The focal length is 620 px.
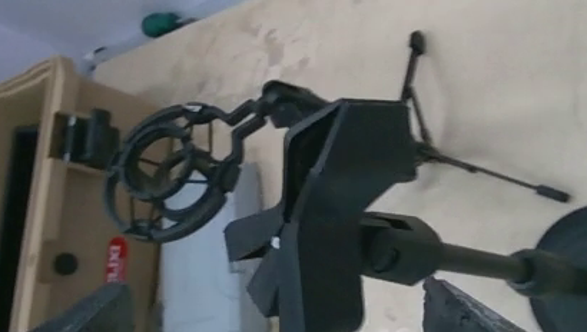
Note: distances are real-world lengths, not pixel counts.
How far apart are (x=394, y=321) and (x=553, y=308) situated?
0.134m

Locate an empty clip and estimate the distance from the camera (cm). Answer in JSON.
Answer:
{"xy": [334, 222], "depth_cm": 20.5}

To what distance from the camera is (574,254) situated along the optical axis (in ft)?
1.366

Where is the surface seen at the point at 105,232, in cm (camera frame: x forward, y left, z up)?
(68.9, 21.0, -7.4)

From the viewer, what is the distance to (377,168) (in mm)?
204

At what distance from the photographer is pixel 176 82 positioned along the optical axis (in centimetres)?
77.4

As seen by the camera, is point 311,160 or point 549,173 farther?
point 549,173

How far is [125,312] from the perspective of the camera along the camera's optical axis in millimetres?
124

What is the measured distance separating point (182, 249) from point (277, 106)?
0.304m

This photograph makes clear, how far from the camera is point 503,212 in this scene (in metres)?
0.467

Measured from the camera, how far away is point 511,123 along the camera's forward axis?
0.473 meters

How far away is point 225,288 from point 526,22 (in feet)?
1.152

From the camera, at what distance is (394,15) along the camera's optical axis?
0.563 m

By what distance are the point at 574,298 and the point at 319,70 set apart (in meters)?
0.314

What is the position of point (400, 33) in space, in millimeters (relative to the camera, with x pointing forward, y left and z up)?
(555, -94, 118)

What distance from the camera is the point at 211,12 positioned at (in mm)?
763

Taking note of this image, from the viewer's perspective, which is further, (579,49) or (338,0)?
(338,0)

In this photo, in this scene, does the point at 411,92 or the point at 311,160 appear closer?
the point at 311,160
